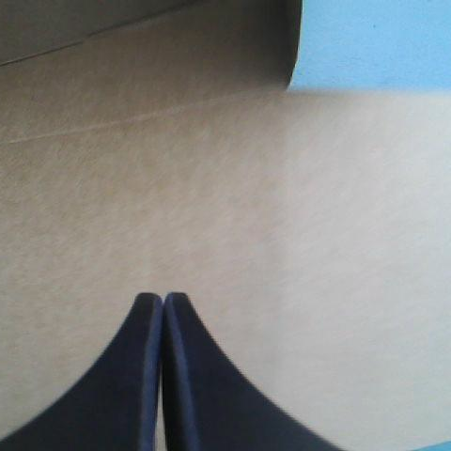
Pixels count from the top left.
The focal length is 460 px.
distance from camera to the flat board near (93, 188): 33 centimetres.
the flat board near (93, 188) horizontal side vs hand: Left.
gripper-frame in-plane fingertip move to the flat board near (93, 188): Left: 5 centimetres, down: 3 centimetres.
